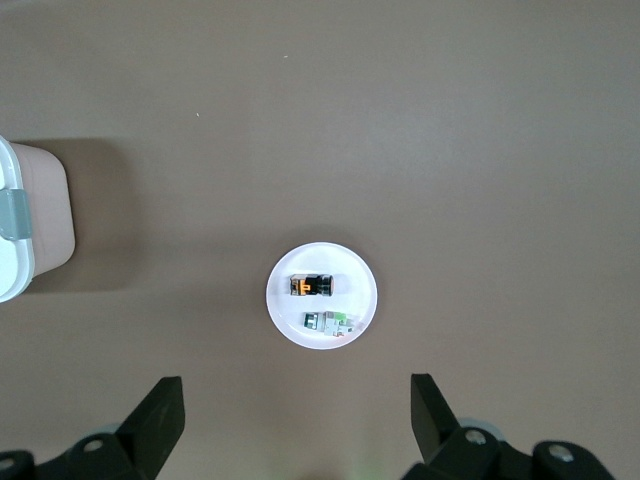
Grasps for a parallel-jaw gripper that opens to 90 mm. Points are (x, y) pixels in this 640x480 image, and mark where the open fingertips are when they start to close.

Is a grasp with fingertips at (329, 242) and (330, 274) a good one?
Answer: No

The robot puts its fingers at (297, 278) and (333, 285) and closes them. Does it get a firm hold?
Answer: No

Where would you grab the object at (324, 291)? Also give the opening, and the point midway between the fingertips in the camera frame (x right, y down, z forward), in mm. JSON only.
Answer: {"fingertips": [[286, 288], [338, 277]], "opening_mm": 88, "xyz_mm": [-16, 69, 646]}

